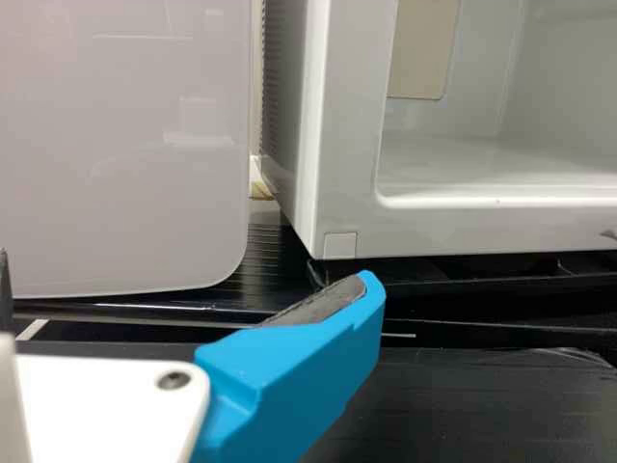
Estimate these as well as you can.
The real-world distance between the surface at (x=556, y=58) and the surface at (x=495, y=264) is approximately 29.9 centimeters.
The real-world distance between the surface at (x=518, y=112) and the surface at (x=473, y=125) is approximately 5.2 centimeters.
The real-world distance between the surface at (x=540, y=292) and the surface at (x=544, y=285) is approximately 0.6 centimeters.
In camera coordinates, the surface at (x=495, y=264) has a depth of 29.3 centimeters.
